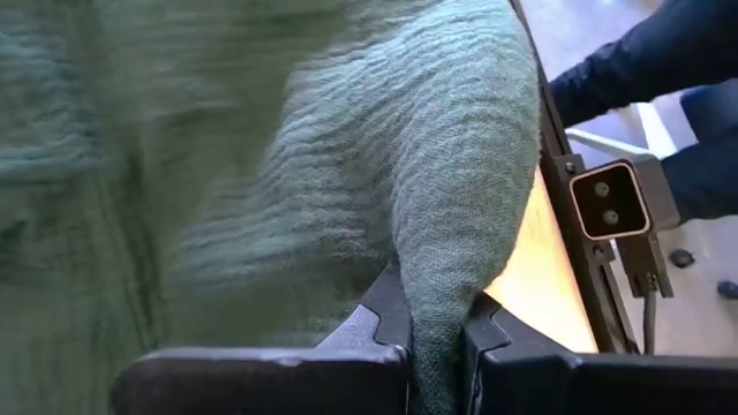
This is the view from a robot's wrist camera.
**Find the depth of the spot at (205, 336). (in centimetres)**
13.3

**distance camera the spot at (525, 255)
(in centimetres)**
23.6

**What's the camera's distance to the green garment @ (438, 317) (centimetres)?**
7.1

**Work out how far the spot at (594, 229) is from the camera's viewpoint. (in centimetres)**
24.3

**Out of the spot at (520, 265) and the spot at (484, 196), which one is the farther away?**
spot at (520, 265)

**Is the spot at (398, 314) or is the spot at (669, 323) the farther one from the camera?**
spot at (669, 323)

**For the log: distance between the spot at (484, 196) and the green garment @ (438, 317) (centimetres)?**
2.9

